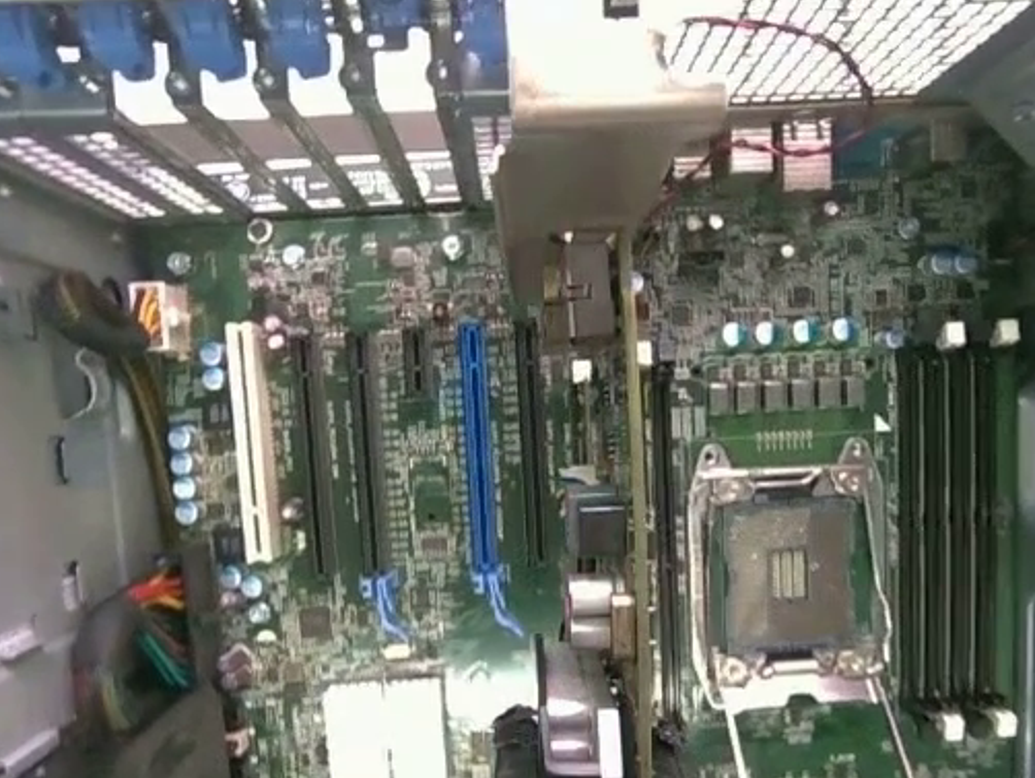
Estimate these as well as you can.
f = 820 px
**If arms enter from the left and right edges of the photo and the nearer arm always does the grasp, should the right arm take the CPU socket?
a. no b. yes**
b.

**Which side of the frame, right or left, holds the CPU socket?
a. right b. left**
a.

